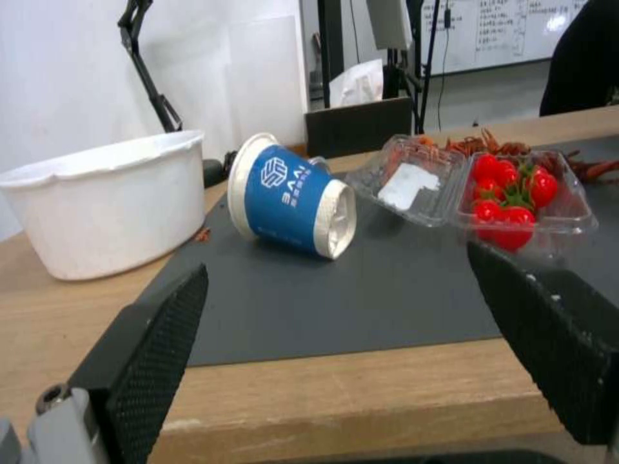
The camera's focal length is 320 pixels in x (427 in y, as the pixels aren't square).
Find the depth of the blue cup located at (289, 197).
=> Roughly 296 mm.
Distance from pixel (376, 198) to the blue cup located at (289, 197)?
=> Straight line: 86 mm.
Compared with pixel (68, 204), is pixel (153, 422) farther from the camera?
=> No.
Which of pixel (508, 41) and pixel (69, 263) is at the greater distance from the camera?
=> Looks like pixel (508, 41).
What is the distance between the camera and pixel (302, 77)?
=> Estimated at 718 mm.
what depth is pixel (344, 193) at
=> It's about 303 mm away.
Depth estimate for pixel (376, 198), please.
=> Close to 311 mm.
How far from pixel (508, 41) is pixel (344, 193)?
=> Estimated: 2803 mm.
